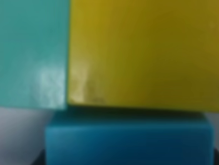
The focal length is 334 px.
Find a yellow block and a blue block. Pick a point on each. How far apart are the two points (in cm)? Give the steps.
Yellow block: pixel (155, 19), depth ≈ 7.2 cm
Blue block: pixel (127, 159), depth ≈ 8.1 cm
Gap in the image plane ≈ 3.3 cm
Depth gap = 8.1 - 7.2 = 0.9 cm
Total distance = √(gap in the image plane² + depth gap²) = √(3.3² + 0.9²) = 3.4 cm
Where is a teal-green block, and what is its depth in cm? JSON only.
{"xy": [0, 19], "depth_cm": 7.5}
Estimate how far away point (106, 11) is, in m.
0.072
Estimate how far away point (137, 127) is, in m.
0.080
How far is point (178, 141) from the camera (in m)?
0.080
